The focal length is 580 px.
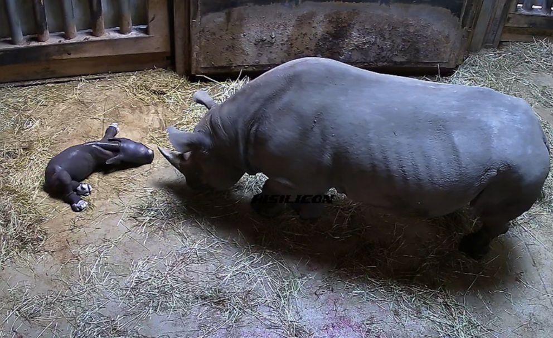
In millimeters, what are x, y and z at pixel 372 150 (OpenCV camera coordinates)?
(449, -86, 2711)

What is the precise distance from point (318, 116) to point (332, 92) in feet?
0.47

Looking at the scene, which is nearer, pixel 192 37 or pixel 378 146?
pixel 378 146

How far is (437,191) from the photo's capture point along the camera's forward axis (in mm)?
2729

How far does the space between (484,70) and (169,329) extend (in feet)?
11.4

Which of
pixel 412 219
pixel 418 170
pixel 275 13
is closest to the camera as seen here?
pixel 418 170

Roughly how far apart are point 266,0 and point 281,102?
1504 mm

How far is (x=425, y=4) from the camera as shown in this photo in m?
4.32

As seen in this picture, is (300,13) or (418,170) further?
(300,13)

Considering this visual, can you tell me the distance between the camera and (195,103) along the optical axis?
4219mm

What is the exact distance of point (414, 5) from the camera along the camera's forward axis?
430 centimetres

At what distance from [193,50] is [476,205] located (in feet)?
7.67

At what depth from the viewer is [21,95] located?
13.5ft

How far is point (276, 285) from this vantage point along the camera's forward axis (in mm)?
3029

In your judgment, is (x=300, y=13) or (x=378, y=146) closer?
(x=378, y=146)

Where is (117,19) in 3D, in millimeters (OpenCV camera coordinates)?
(-1158, -1087, 4219)

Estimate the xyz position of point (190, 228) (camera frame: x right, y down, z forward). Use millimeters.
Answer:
(-486, 339, 3293)

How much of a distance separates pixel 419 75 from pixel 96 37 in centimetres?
257

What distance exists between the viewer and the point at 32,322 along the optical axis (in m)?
2.76

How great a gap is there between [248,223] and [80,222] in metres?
0.95

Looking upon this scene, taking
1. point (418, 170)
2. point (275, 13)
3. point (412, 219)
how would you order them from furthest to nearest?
1. point (275, 13)
2. point (412, 219)
3. point (418, 170)

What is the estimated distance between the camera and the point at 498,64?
16.3 feet

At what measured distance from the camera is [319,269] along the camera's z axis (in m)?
3.14
